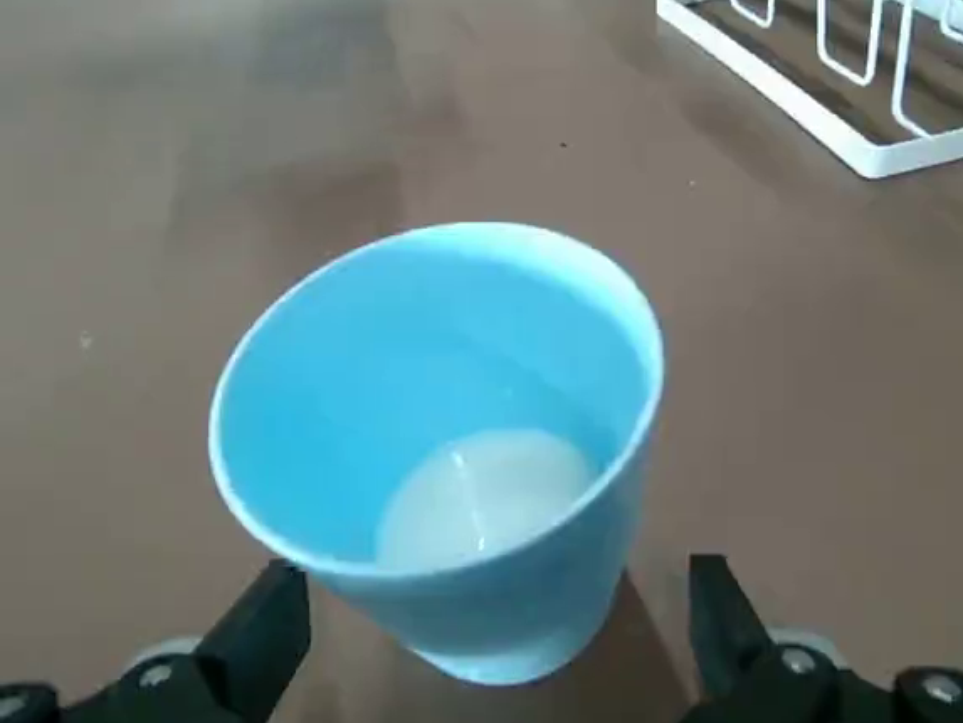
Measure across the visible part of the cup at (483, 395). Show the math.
True span ≈ 7.1 cm
Endpoints: (341, 594), (590, 249)
Span in pixels = √((590 - 341)² + (594 - 249)²) = 425 px
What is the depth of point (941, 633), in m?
0.148
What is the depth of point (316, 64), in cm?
43.4
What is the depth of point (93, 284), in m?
0.283
